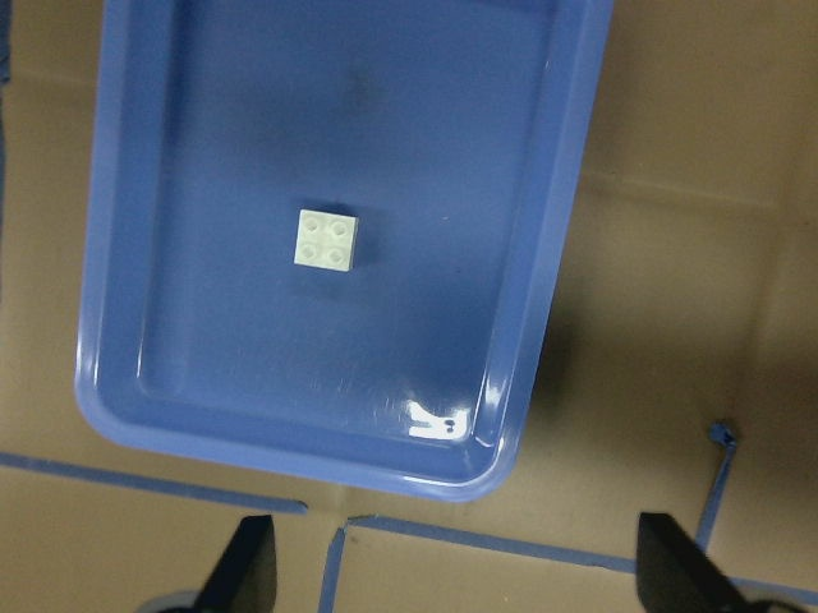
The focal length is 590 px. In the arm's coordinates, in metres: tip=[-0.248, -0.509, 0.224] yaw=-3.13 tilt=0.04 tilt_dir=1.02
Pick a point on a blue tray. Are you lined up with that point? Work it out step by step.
Blue tray: pixel (427, 120)
Where the gripper would land: (439, 345)
Error right in the image ≈ -0.007 m
Error up in the image ≈ 0.143 m
Image right, in the arm's axes = (cos(yaw), sin(yaw)) = (cos(-3.13), sin(-3.13)) = (-1.000, -0.012)
Image up, in the arm's axes = (-sin(yaw), cos(yaw)) = (0.012, -1.000)
Move = error right · image right + error up · image up = -0.007 · (-1.000, -0.012) + 0.143 · (0.012, -1.000) = (0.009, -0.143) m
Target = tip + move = (-0.248, -0.509) + (0.009, -0.143) = (-0.239, -0.652) m
Distance to move = √(0.009² + (-0.143)²) = 0.143 m
Lined up (within 0.02 m)? 0.143 ≥ 0.02, so no
